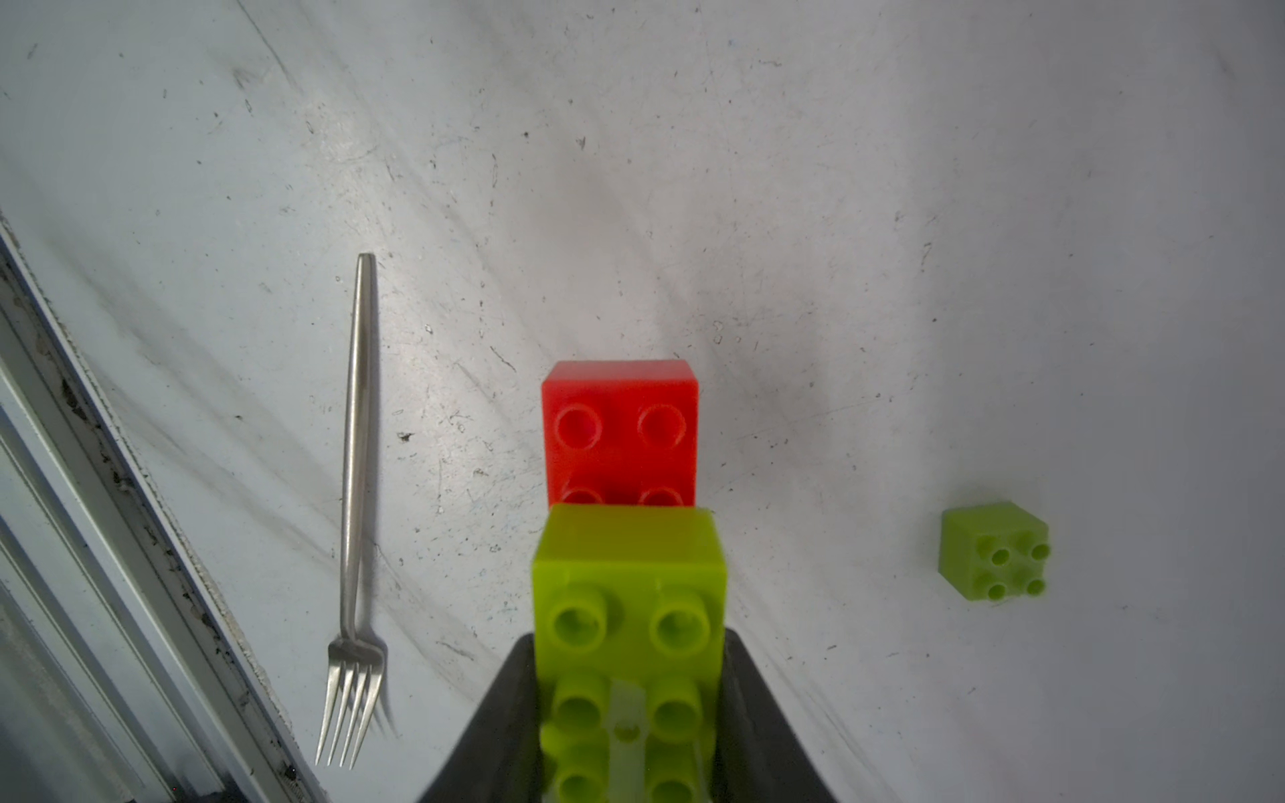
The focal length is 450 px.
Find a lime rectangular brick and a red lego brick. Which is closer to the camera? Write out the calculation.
Lime rectangular brick: pixel (992, 556), depth: about 19.1 cm
Red lego brick: pixel (618, 408), depth: about 9.1 cm
Depths: 9.1 < 19.1
Answer: red lego brick
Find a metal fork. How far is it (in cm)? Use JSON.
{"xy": [355, 656], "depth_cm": 21.8}
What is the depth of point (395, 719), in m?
0.233
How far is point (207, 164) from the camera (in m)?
0.163
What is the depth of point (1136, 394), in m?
0.192
